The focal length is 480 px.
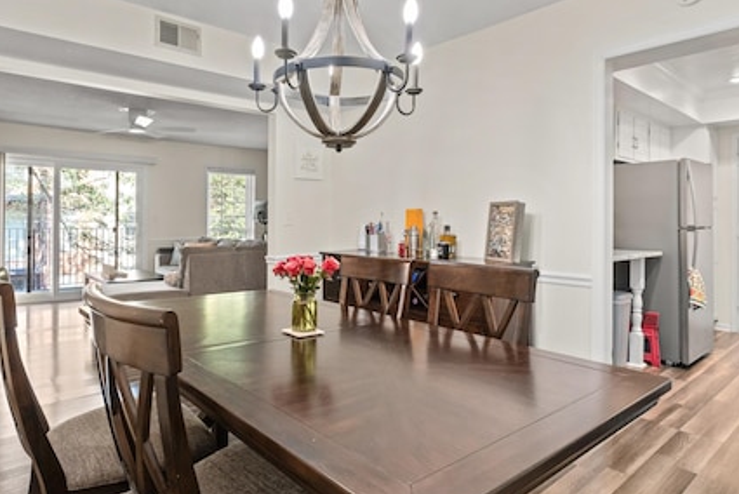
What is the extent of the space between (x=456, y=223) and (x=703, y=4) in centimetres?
181

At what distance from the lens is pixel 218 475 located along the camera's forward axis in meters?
1.28

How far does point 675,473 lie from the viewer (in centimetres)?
242

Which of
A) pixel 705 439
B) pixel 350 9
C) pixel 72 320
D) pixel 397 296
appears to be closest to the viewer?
pixel 350 9

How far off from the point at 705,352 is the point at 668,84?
7.72 feet

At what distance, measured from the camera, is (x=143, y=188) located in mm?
7049

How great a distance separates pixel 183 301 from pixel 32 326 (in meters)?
3.67

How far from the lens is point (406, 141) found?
151 inches

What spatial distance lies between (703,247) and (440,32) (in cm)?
319

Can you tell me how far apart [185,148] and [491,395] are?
23.9ft

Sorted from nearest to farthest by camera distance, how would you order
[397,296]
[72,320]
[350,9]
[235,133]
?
[350,9]
[397,296]
[72,320]
[235,133]

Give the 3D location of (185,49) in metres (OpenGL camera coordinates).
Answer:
(-1.23, 1.31, -2.98)

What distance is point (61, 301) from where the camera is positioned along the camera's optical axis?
6355 millimetres

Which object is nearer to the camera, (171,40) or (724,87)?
(171,40)

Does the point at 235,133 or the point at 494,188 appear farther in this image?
the point at 235,133

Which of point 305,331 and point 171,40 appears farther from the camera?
point 171,40

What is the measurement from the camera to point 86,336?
446 centimetres

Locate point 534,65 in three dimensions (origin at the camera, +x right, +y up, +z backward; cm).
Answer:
(102, 115, -301)

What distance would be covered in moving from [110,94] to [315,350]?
14.0 ft

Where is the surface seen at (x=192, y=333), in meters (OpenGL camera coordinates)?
(-0.67, -0.32, -1.76)

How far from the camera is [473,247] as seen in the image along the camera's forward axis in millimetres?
3431

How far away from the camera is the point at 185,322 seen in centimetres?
192

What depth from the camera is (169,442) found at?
91 centimetres
